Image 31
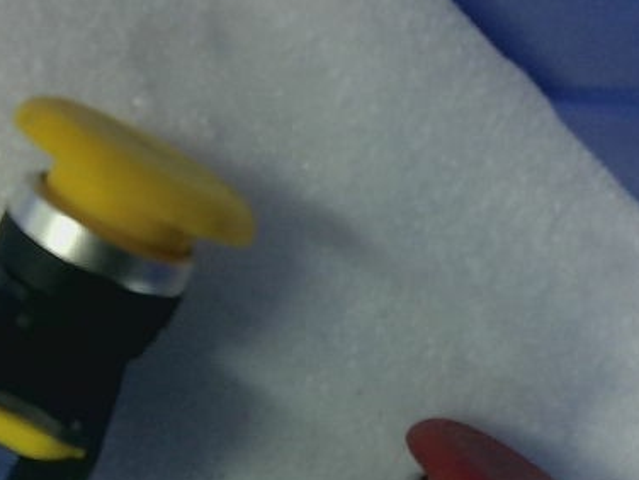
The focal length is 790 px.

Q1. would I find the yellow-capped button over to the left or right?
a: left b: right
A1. a: left

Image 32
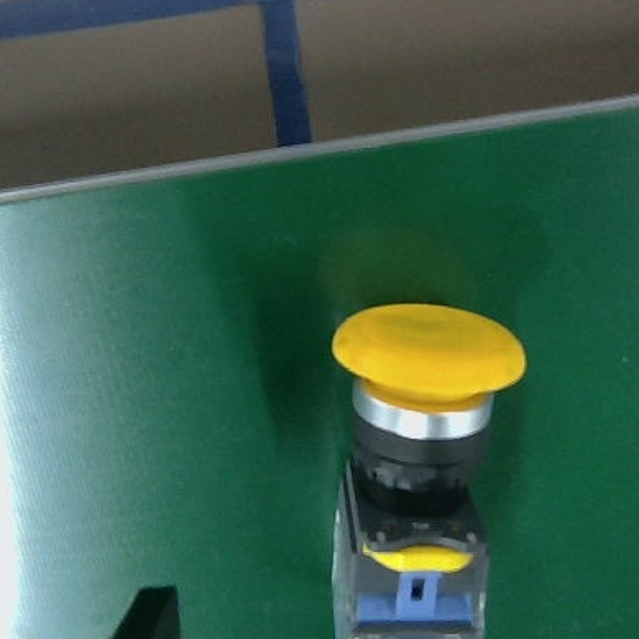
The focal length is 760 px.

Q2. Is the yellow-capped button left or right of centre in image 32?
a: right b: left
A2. a: right

